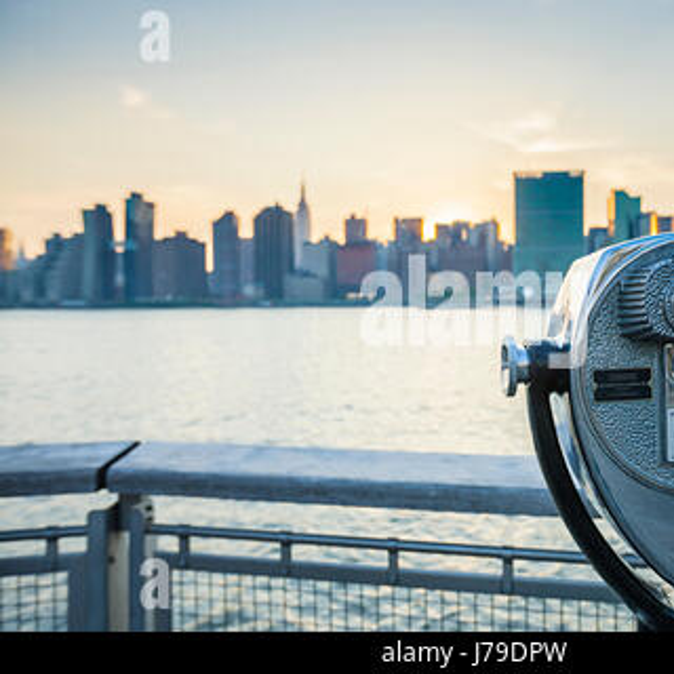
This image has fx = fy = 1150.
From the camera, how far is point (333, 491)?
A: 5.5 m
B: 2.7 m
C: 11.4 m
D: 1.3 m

B

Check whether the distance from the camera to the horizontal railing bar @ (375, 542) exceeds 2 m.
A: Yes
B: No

A

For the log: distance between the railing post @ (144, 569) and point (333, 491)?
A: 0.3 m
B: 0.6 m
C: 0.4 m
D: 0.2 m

B

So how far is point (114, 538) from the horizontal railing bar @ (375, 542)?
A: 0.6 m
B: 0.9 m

A

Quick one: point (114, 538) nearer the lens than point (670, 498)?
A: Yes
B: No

B

